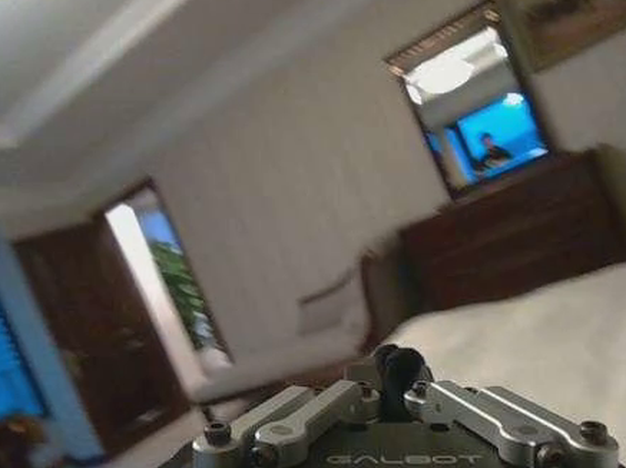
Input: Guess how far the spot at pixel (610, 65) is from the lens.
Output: The spot at pixel (610, 65) sits about 287.5cm away.
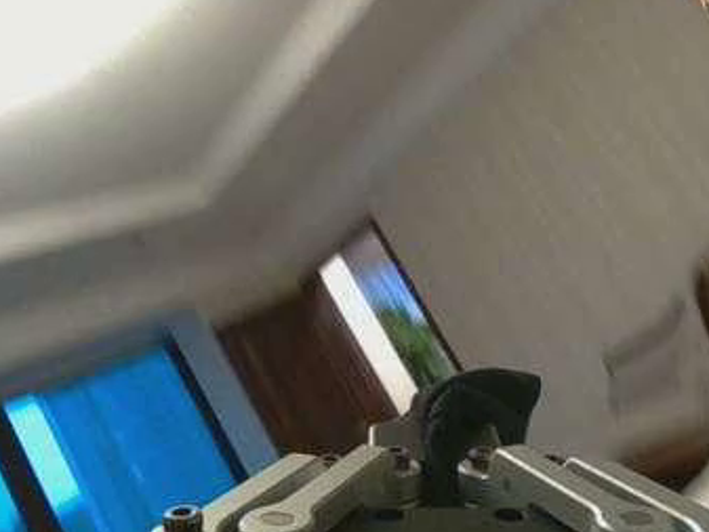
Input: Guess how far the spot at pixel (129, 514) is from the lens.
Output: The spot at pixel (129, 514) sits about 525.5cm away.
